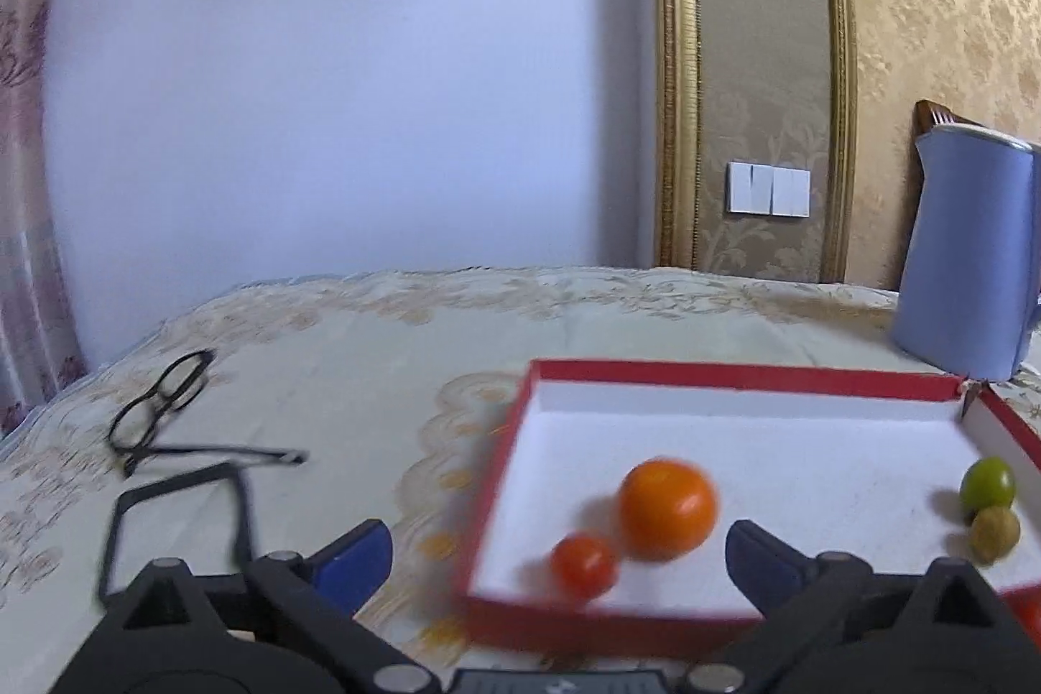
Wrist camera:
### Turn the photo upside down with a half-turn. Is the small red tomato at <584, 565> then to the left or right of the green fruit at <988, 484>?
right

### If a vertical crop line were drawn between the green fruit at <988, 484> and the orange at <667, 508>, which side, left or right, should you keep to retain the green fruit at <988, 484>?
right

